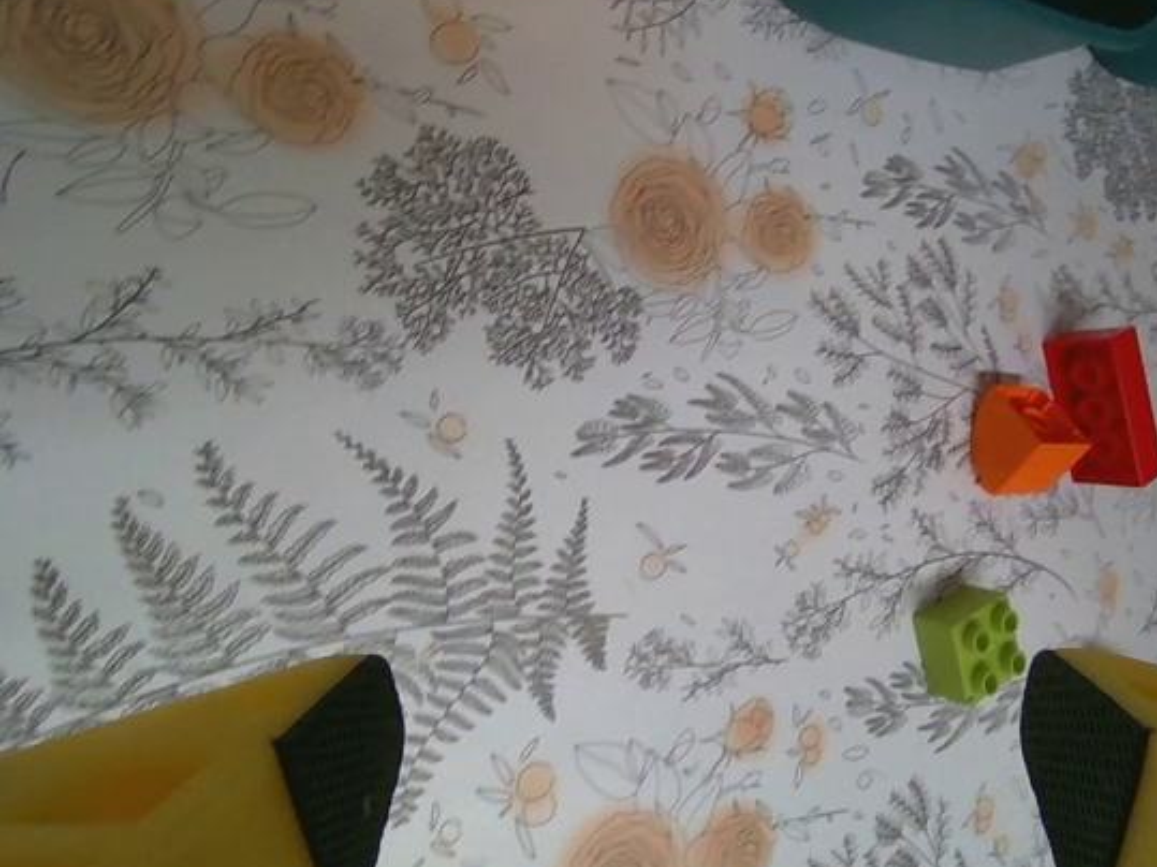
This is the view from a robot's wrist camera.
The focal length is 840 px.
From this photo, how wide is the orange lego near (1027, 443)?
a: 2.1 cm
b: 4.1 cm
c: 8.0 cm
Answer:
b
